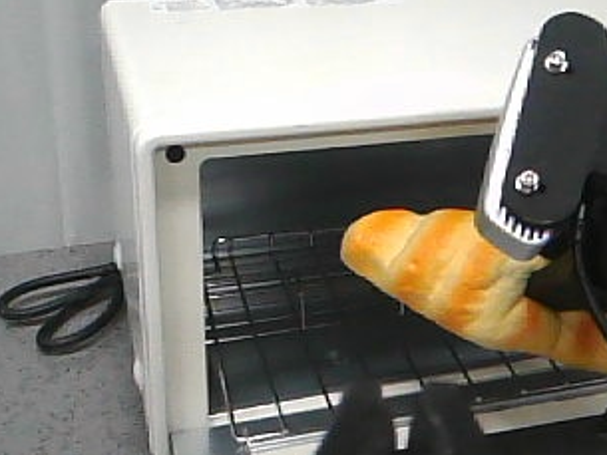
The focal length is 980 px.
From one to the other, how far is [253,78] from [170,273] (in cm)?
9.8

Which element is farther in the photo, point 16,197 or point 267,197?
point 16,197

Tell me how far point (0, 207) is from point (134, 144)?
0.325 metres

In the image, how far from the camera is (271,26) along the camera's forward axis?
53.0cm

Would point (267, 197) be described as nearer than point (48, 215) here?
Yes

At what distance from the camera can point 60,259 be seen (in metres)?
0.708

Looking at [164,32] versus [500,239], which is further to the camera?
[164,32]

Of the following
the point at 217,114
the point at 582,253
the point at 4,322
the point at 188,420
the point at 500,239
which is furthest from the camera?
the point at 4,322

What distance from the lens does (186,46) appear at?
0.497m

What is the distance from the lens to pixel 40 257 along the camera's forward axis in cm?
71.1

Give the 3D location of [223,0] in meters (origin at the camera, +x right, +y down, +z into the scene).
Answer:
(-0.046, -0.133, 0.576)

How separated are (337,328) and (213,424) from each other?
102 millimetres

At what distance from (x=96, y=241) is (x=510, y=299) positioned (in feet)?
1.291

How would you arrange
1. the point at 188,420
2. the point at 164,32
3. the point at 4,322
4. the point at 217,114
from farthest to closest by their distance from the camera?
the point at 4,322, the point at 164,32, the point at 188,420, the point at 217,114

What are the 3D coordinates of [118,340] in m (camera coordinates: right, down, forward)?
(-0.112, 0.069, 0.623)

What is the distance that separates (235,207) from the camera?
647 millimetres

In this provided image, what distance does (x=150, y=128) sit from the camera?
0.408 meters

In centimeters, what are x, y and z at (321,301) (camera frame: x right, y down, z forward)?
(1.1, 4.4, 58.7)

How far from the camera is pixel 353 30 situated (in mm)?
530

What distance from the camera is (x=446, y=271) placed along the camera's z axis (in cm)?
42.5

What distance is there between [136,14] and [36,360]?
0.214m

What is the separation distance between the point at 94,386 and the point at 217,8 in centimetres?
22.7

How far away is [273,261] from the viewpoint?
62.6cm
